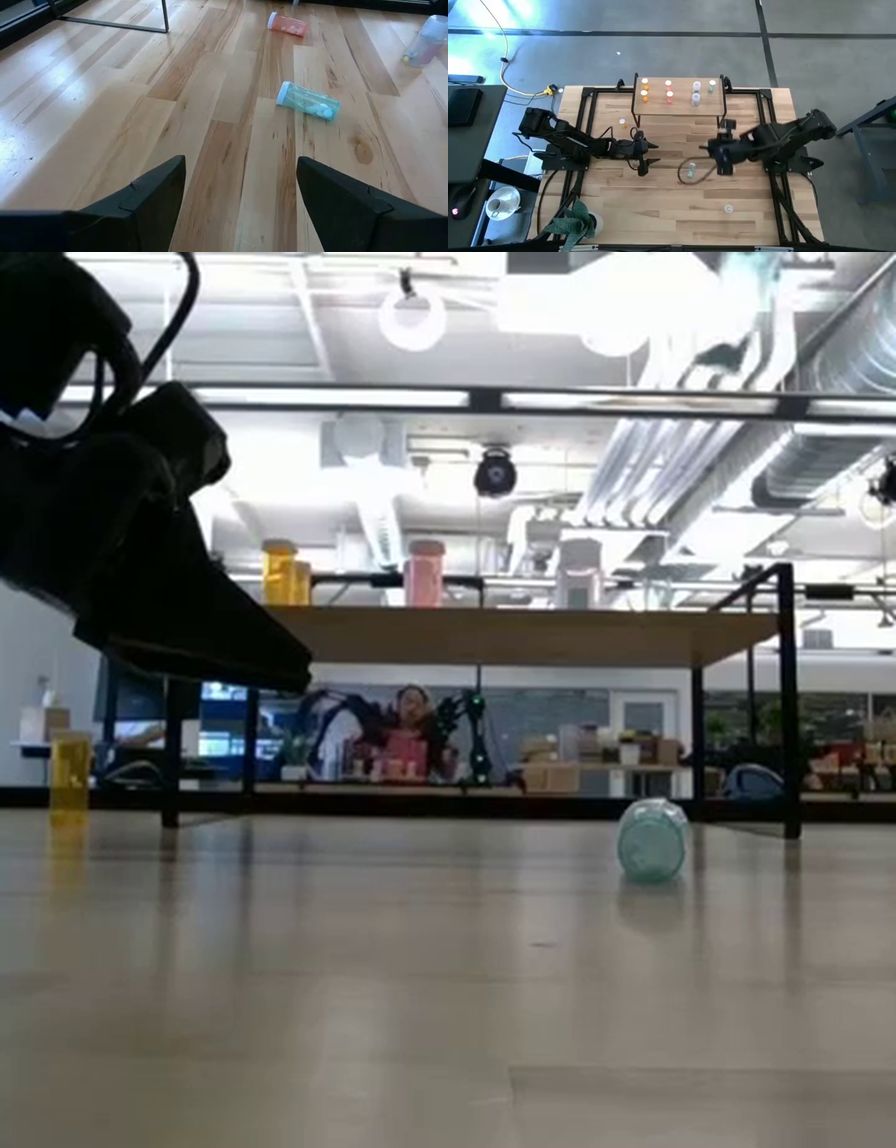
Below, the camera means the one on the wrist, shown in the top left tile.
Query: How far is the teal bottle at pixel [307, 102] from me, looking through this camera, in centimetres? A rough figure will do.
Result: 24 cm
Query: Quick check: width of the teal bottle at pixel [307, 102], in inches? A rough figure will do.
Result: 1 in
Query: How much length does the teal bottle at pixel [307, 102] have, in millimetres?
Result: 64 mm
